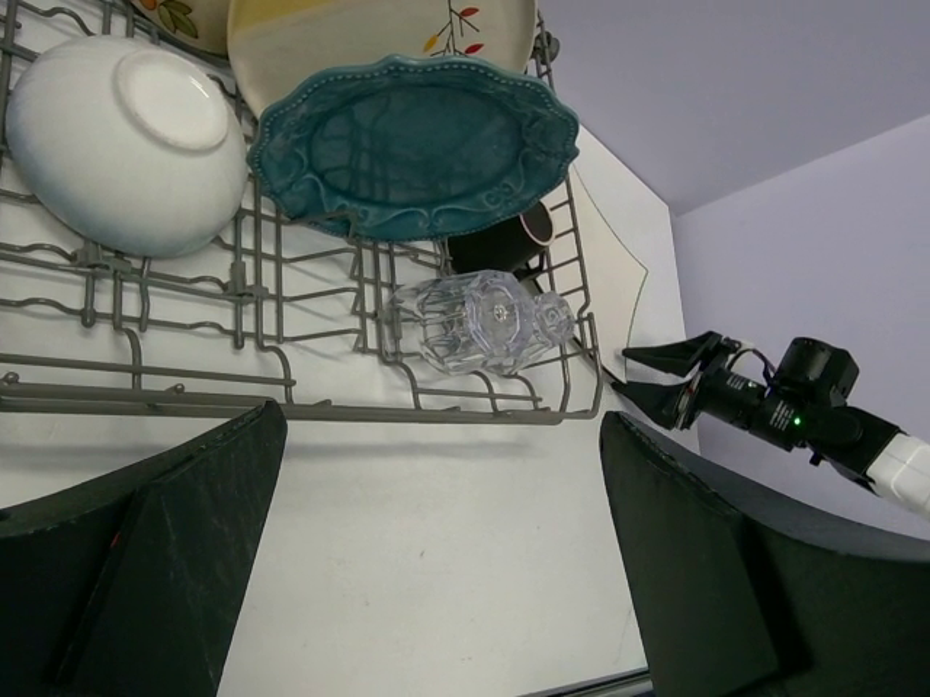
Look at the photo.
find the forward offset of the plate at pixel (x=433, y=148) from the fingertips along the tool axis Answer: Approximately 26.0 cm.
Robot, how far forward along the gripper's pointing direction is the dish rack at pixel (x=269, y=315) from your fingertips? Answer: The dish rack is 18.1 cm ahead.
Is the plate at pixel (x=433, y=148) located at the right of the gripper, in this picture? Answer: No.
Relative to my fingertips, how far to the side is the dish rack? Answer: 12.8 cm left, approximately.
